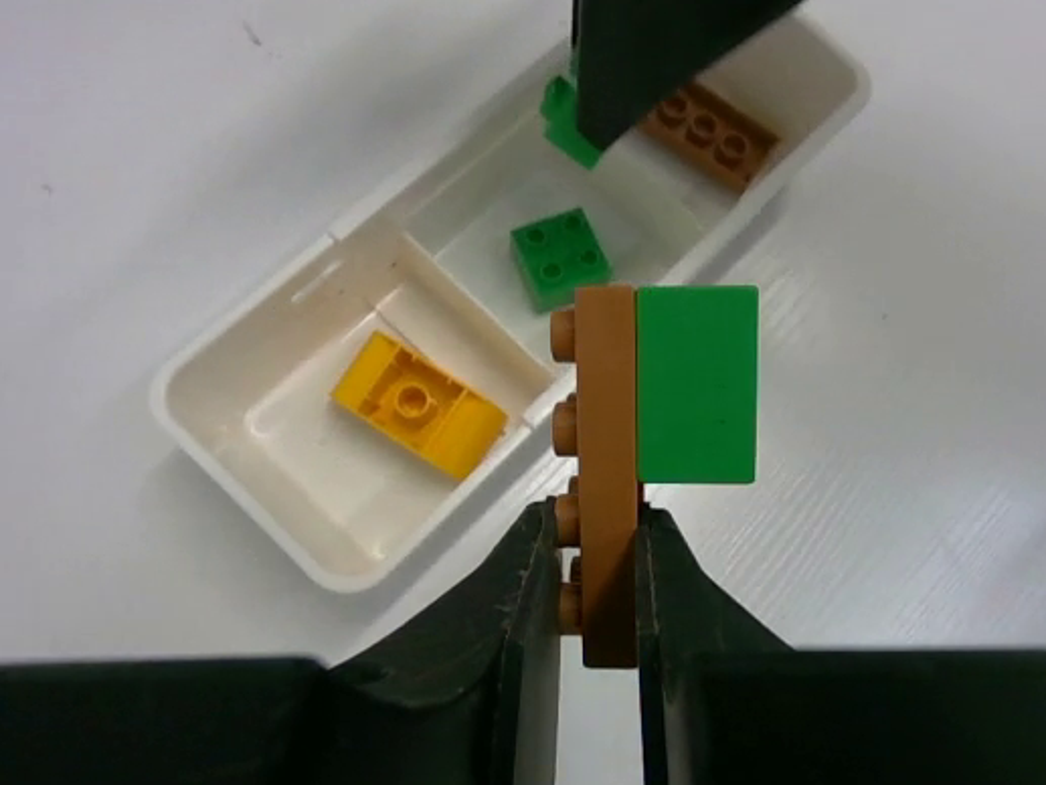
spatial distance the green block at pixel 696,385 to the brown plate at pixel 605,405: 1.4 centimetres
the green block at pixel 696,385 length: 3.0 centimetres
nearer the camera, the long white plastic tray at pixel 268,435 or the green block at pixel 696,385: the green block
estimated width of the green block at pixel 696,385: 1.8 centimetres
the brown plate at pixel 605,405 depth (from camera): 12.3 centimetres
